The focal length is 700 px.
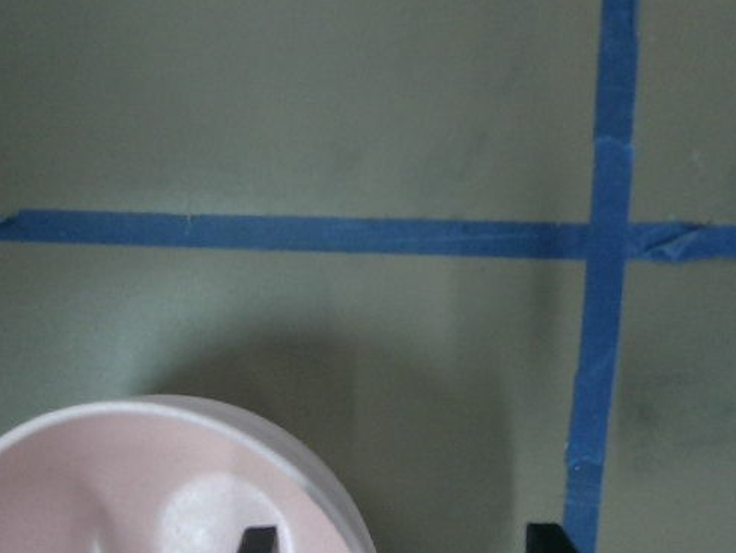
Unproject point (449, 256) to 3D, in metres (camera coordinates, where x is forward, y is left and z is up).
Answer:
(0.197, -0.023, 0.005)

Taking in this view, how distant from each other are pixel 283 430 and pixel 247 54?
0.356ft

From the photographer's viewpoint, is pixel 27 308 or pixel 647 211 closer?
pixel 647 211

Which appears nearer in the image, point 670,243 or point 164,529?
point 670,243

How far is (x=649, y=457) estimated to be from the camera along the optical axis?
0.195 m

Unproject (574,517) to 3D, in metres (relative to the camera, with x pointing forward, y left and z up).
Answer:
(0.200, -0.059, -0.069)

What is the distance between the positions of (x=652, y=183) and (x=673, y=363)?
49 mm

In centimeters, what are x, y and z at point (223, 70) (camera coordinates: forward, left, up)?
(19.9, 4.1, 5.8)

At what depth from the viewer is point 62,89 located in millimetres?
206

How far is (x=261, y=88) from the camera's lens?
199 mm

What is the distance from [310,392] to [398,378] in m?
0.026

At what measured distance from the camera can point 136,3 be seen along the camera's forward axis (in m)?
0.201

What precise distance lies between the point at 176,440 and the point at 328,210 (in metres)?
0.081

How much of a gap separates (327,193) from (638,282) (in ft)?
0.291

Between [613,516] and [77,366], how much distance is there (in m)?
0.167

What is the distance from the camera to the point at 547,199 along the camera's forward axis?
19.2cm

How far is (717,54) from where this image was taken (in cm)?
18.3

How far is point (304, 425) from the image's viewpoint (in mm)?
207

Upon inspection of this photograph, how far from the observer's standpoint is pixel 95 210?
0.685ft

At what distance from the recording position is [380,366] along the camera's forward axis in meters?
0.202

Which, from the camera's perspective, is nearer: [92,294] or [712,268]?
[712,268]
